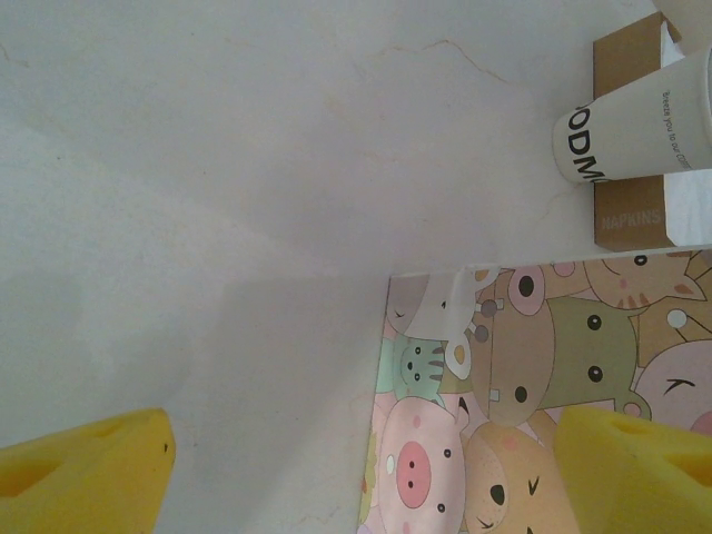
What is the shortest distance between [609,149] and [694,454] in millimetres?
320

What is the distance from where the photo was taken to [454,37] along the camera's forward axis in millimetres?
301

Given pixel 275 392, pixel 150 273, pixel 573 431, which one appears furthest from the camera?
pixel 275 392

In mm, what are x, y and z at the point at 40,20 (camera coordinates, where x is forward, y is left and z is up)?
(162, 118, 92)

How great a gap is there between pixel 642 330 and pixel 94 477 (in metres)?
0.152

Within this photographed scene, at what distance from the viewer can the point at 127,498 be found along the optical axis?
0.256 feet

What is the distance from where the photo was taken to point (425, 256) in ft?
0.890

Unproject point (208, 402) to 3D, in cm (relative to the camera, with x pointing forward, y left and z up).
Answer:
(18.9, 6.4, -5.9)

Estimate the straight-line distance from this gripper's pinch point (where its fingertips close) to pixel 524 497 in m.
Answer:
0.104

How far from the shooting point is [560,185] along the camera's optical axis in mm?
372

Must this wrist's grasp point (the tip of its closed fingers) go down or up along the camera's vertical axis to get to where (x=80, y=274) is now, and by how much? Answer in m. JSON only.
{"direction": "up", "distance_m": 0.032}

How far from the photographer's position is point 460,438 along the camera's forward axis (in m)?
0.190

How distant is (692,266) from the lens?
0.433ft

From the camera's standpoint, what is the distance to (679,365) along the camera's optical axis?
0.425ft

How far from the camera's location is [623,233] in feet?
1.253

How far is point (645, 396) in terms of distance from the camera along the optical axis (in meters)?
0.135

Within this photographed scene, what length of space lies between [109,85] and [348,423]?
191 millimetres

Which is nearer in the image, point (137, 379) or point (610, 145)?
point (137, 379)

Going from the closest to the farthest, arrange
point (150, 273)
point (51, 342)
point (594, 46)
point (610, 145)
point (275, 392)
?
point (51, 342) < point (150, 273) < point (275, 392) < point (610, 145) < point (594, 46)

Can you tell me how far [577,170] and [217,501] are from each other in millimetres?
350

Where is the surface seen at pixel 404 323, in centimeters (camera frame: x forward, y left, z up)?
(23.3, -2.5, -3.0)

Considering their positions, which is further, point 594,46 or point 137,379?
point 594,46

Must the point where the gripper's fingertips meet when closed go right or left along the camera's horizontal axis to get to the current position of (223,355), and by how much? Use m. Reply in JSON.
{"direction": "left", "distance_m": 0.061}

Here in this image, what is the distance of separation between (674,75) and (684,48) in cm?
41.4

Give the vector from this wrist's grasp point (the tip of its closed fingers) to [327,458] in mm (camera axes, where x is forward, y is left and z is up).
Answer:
(128, 16, -63)

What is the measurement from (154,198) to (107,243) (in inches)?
1.01
